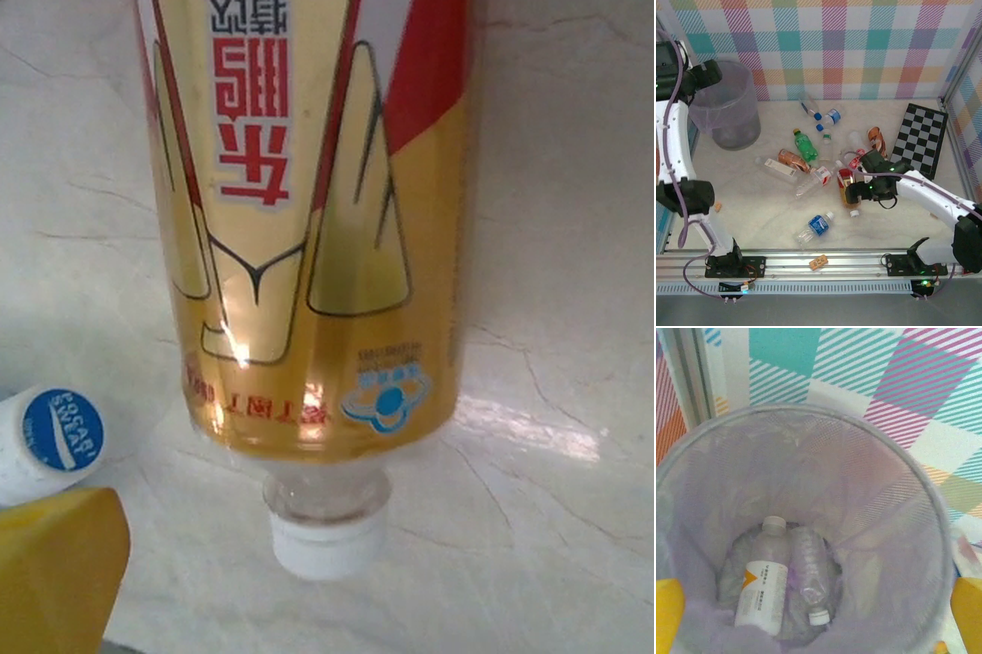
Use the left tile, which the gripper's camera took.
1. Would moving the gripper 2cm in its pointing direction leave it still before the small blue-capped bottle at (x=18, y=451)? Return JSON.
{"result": true}
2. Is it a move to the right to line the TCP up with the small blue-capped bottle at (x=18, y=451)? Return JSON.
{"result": false}
